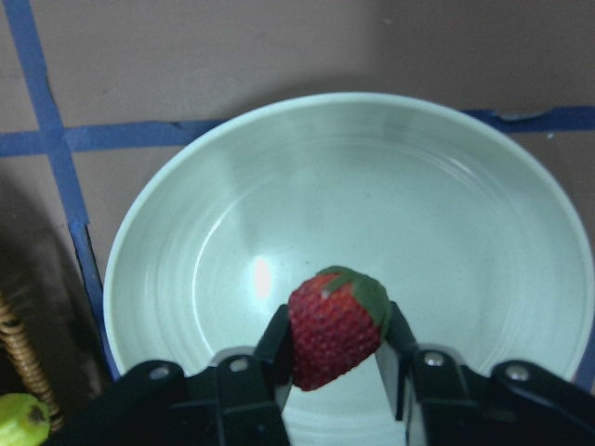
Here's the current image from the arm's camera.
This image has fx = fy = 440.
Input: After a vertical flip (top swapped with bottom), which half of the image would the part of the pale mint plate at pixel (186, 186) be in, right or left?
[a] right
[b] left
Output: [b]
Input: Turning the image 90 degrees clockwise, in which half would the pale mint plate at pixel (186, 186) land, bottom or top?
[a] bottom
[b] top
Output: [b]
